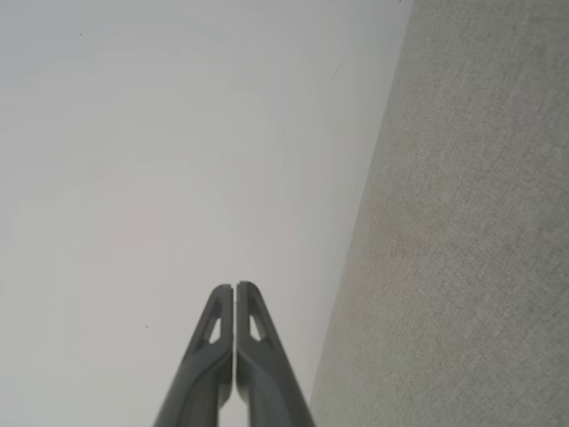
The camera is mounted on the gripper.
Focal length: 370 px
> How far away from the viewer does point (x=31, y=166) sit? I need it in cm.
about 50.1 cm
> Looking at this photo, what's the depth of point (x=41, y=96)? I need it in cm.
about 47.0 cm
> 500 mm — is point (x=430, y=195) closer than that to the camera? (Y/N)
Y
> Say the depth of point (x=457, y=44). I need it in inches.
about 10.2 in
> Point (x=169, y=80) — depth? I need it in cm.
about 50.7 cm
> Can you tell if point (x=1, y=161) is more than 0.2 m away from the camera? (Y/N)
Y
